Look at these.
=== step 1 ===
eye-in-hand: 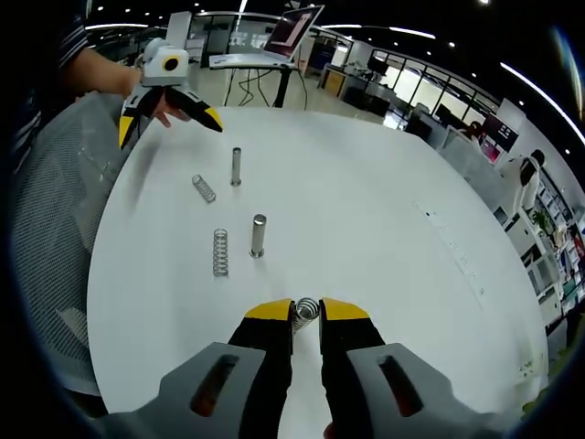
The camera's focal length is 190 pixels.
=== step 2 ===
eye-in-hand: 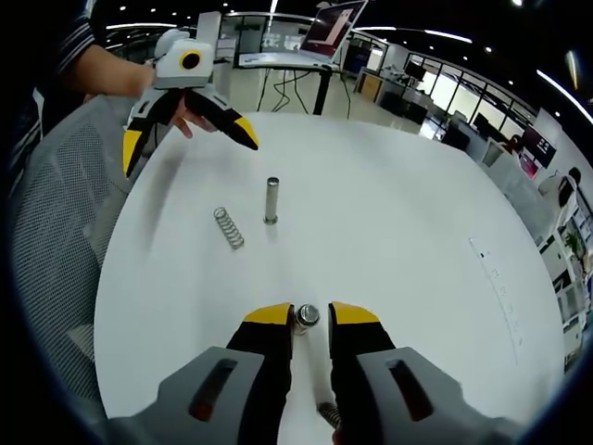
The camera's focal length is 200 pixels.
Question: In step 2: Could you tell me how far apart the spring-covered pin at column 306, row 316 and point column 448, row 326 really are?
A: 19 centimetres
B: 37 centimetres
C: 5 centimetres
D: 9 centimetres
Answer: A: 19 centimetres

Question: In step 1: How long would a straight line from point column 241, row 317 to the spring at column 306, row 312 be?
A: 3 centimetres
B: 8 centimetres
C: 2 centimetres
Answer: B: 8 centimetres

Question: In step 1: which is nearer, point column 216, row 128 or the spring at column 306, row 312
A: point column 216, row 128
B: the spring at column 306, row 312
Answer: B: the spring at column 306, row 312

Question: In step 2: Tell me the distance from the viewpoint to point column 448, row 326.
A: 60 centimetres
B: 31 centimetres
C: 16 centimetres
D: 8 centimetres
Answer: C: 16 centimetres

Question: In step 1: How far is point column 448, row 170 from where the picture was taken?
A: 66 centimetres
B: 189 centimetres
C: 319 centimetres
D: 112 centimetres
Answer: A: 66 centimetres

